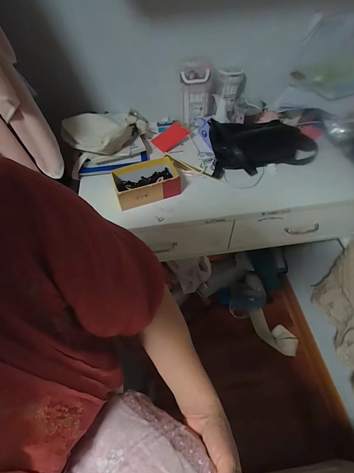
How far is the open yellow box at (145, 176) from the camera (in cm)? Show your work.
Edge pixels: (115, 191), (179, 174)
Real size ≈ 18.9 cm
Size in the image = sqrt((179 - 115)^2 + (191 - 174)^2) = 66 px
Focal length ≈ 250 px
Distance from the camera = focal length * real size / size in the image = 250 * 18.9 / 66 = 71.6 cm
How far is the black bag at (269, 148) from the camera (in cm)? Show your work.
Edge pixels: (212, 149), (316, 143)
Real size ≈ 32.8 cm
Size in the image = sqrt((316 - 212)^2 + (149 - 143)^2) = 104 px
Distance from the camera = focal length * real size / size in the image = 250 * 32.8 / 104 = 78.8 cm
